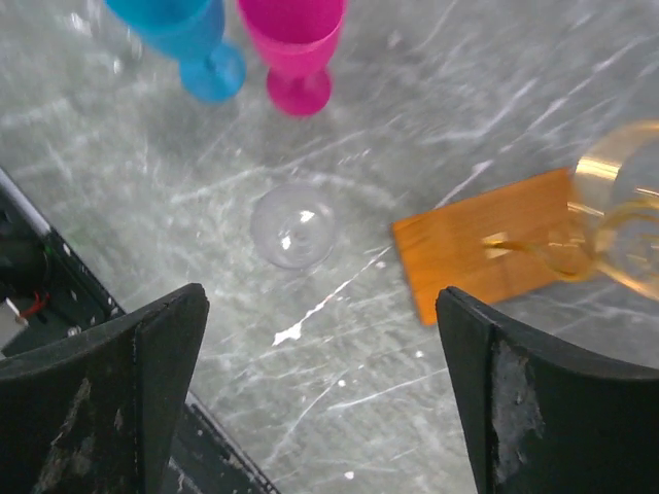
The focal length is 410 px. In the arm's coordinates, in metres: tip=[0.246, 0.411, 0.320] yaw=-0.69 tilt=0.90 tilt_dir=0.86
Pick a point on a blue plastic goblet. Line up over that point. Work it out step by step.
Blue plastic goblet: at (183, 30)
Spot straight below the gripper: (326, 263)
Error right in the image ≈ -0.107 m
Error up in the image ≈ 0.177 m
Image right, in the arm's axes = (cos(yaw), sin(yaw)) = (cos(-0.69), sin(-0.69)) = (0.771, -0.637)
Image up, in the arm's axes = (-sin(yaw), cos(yaw)) = (0.637, 0.771)
Move = error right * image right + error up * image up = -0.107 * (0.771, -0.637) + 0.177 * (0.637, 0.771) = (0.030, 0.205) m
New position = tip + move = (0.246, 0.411) + (0.030, 0.205) = (0.276, 0.616) m
Distance to move = sqrt(0.030^2 + 0.205^2) = 0.207 m
Lined up already (within 0.02 m)? 0.207 >= 0.02, so no
